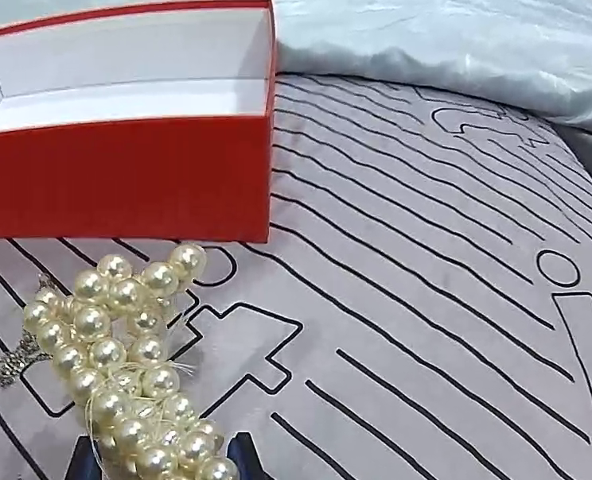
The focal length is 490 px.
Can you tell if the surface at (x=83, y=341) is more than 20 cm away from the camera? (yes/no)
no

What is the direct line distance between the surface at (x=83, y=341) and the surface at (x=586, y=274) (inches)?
About 9.4 in, straight-line.

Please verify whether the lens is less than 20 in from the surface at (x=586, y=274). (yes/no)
yes

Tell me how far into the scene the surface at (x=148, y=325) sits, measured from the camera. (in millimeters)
About 121 mm.

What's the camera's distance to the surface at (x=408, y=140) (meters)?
Roughly 0.302 m from the viewpoint.

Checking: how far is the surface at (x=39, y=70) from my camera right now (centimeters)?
Its depth is about 33.8 cm.

